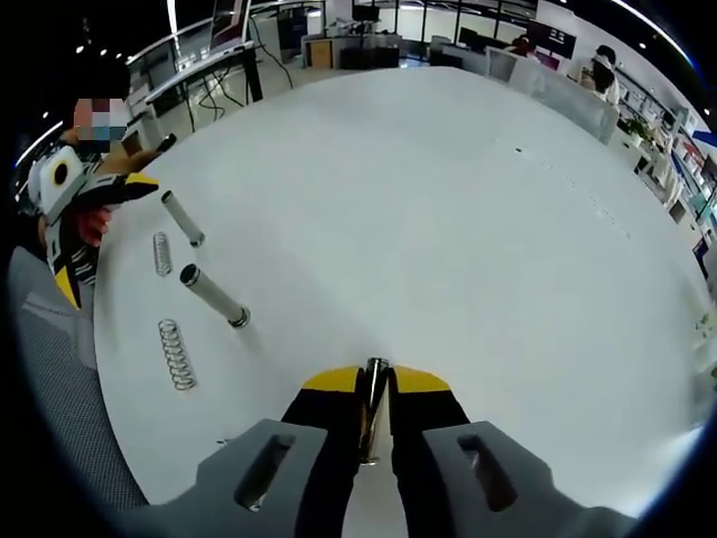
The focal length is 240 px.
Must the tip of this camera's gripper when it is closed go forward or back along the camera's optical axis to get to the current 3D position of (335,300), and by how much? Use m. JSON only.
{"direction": "forward", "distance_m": 0.022}

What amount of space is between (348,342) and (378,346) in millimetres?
17

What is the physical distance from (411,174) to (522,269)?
0.14m

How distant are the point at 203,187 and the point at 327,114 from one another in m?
0.22

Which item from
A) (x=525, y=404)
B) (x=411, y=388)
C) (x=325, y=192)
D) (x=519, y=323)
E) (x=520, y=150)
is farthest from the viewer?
(x=520, y=150)

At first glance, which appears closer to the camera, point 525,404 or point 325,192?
point 525,404

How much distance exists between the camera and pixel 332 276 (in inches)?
6.22

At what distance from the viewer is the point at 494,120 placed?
13.30 inches

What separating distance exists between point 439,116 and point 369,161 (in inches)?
7.85

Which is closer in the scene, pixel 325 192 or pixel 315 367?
pixel 315 367

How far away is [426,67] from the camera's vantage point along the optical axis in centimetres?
61.4

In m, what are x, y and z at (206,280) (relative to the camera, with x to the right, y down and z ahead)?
(-0.083, 0.008, 0.102)

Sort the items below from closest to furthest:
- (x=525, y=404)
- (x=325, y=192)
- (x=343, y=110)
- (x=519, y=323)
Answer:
(x=525, y=404), (x=519, y=323), (x=325, y=192), (x=343, y=110)

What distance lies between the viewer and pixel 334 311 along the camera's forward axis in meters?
0.14

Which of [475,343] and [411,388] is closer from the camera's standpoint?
[411,388]

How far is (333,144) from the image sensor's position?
259 mm

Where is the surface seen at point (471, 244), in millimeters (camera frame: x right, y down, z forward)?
(80, -16, 172)

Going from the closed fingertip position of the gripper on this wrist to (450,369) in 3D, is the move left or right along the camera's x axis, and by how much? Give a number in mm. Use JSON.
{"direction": "right", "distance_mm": 44}

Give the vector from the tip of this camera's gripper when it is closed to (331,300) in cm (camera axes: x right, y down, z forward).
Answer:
(-2.7, -4.0, 2.2)

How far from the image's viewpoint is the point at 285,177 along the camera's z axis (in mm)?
223

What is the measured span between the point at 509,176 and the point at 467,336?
20.6 centimetres

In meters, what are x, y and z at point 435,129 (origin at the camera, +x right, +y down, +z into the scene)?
(0.096, -0.193, 0.287)

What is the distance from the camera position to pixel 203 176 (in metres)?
0.24

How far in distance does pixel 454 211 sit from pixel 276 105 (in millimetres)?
414

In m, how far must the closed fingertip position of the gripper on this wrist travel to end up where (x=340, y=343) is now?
0.03

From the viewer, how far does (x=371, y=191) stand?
0.677 ft

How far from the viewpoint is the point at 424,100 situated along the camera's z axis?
0.37 m
